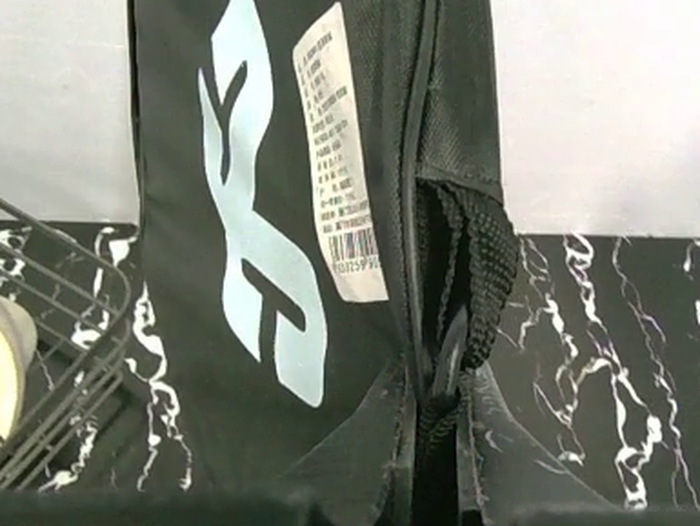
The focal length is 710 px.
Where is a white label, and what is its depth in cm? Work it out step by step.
Pixel: (344, 224)
Endpoints: (314, 24), (357, 301)
Apparent size = √((357 − 314)² + (301 − 24)²) = 280 px
Actual size ≈ 5.5 cm
Depth = focal length × actual size ÷ apparent size = 710 × 5.5 ÷ 280 = 13.9 cm
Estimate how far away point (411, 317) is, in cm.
11.4
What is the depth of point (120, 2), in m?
0.386
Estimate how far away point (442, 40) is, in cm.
11.0
